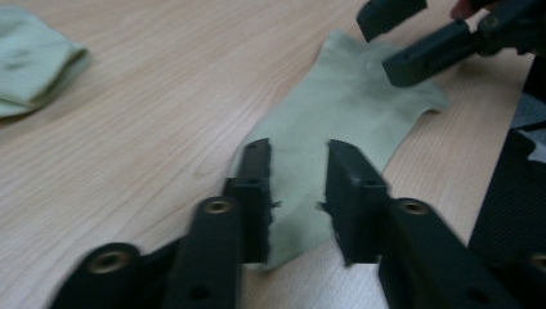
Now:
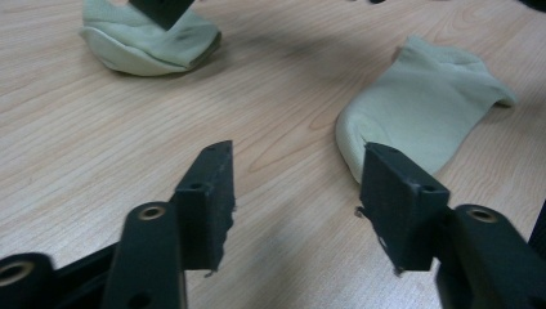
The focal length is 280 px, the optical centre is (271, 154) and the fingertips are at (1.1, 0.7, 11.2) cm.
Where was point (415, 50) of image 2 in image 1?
[336, 50]
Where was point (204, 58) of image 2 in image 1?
[59, 88]
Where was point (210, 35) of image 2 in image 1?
[59, 59]
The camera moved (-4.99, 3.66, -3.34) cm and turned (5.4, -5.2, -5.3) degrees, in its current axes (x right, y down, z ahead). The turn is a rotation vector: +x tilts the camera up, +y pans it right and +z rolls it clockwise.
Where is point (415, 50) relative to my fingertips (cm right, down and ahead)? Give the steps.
Match in image 1: (336, 50)
Lens distortion: small
With the camera's turn undone = (336, 50) rotated by (-5.4, 5.2, 5.3) degrees = (369, 84)
Parallax in x = 369 - 415 = -46 px
Pixels from centre = 369 - 271 = 98 px
Depth = (focal length · move right - pixels from centre · move ahead) / parallax = (280 · (-4.99) - 98 · (-3.34)) / (-46) = (-1397.2 - (-327.32)) / (-46) = -1069.88 / (-46) = 23.3 cm
Right of the camera = (x - centre x) · depth / focal length = (415 - 271) · 23.3 / 280 = 12.0 cm
Down from the camera = (y - centre y) · depth / focal length = (50 - 154) · 23.3 / 280 = -8.7 cm
From the fingertips = (right, down, depth) - fingertips = (12.0, -8.7, 23.3) - (1.1, 0.7, 11.2) = (10.9, -9.4, 12.1) cm
Would the fingertips close on that exact spot? no
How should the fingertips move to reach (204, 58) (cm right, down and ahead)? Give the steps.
Match in image 1: (59, 88)
Lens distortion: small
With the camera's turn undone = (59, 88) rotated by (-5.4, 5.2, 5.3) degrees = (105, 102)
Parallax in x = 105 - 204 = -99 px
Pixels from centre = 105 - 271 = -166 px
Depth = (focal length · move right - pixels from centre · move ahead) / parallax = (280 · (-4.99) - (-166) · (-3.34)) / (-99) = (-1397.2 - 554.44) / (-99) = -1951.64 / (-99) = 19.7 cm
Right of the camera = (x - centre x) · depth / focal length = (204 - 271) · 19.7 / 280 = -4.7 cm
Down from the camera = (y - centre y) · depth / focal length = (58 - 154) · 19.7 / 280 = -6.8 cm
From the fingertips = (right, down, depth) - fingertips = (-4.7, -6.8, 19.7) - (1.1, 0.7, 11.2) = (-5.8, -7.5, 8.5) cm
Would the fingertips close on that exact spot? no
